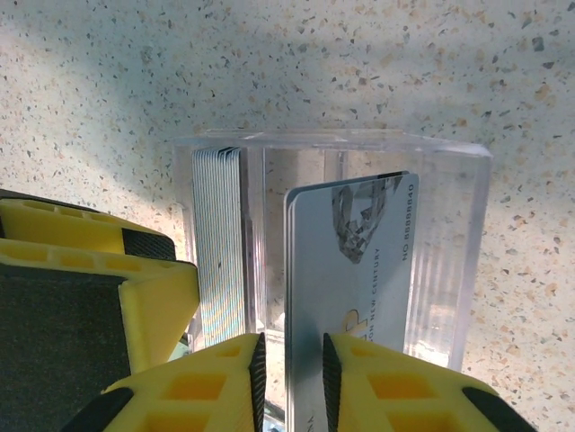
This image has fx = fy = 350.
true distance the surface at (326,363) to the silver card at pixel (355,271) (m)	0.03
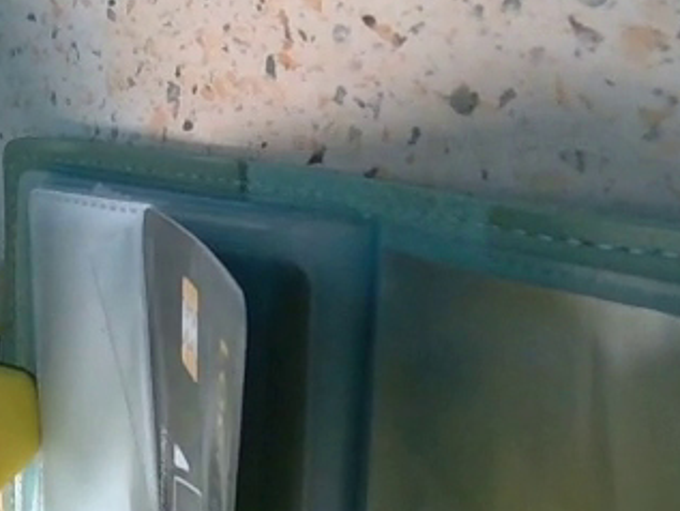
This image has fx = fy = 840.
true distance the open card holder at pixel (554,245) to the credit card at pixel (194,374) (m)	0.05
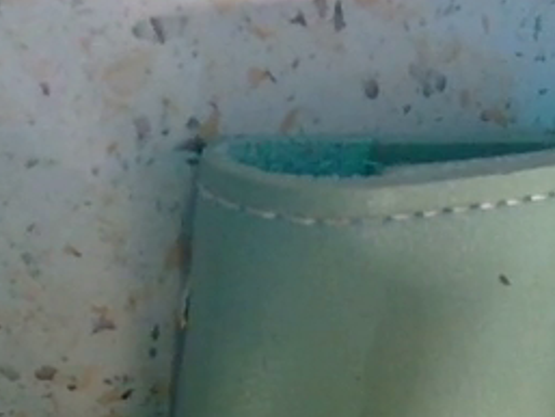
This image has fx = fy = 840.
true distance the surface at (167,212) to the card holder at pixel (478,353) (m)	0.03
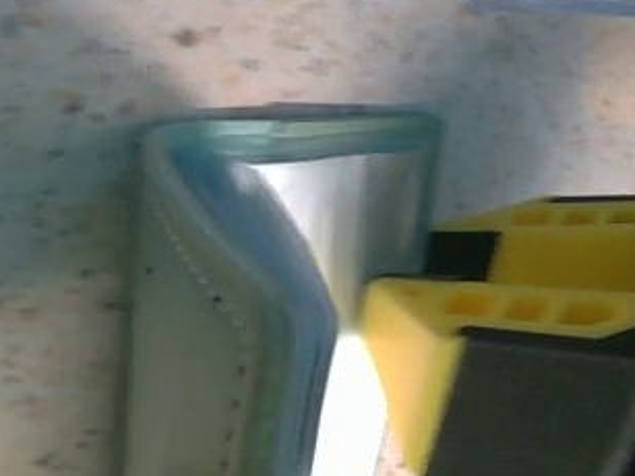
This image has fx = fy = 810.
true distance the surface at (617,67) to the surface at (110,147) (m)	0.20
